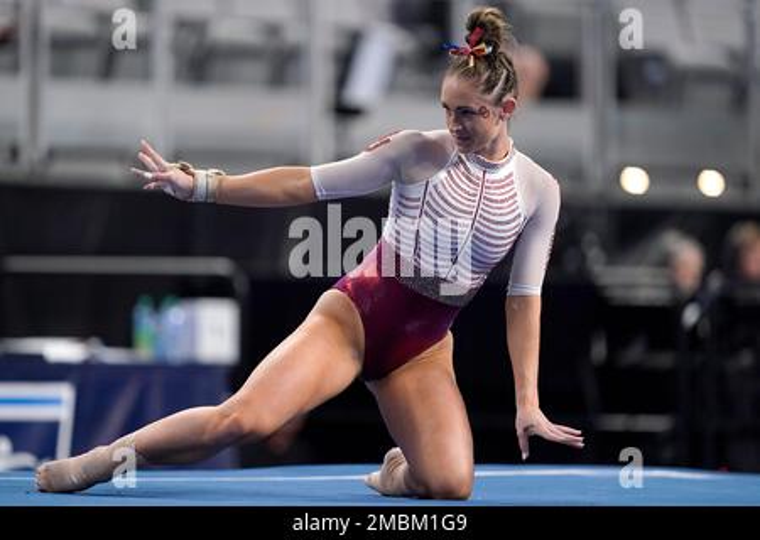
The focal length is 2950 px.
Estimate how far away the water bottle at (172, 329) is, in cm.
1389.8
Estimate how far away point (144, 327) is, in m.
14.250
